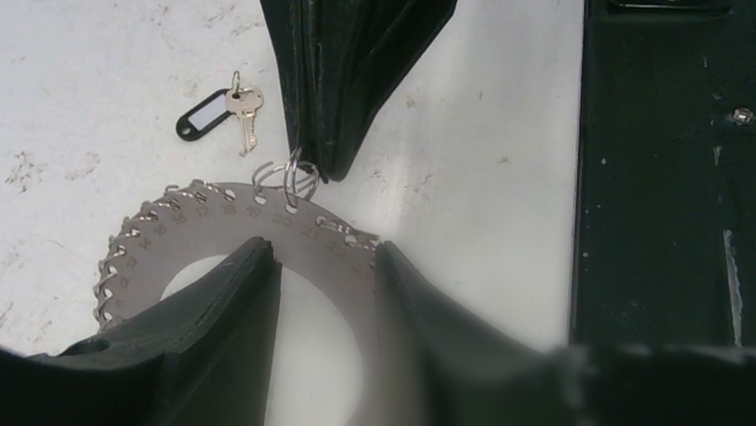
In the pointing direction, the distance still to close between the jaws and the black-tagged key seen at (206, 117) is 17.7 centimetres.
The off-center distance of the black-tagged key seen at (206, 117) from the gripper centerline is 8.6 centimetres to the left.
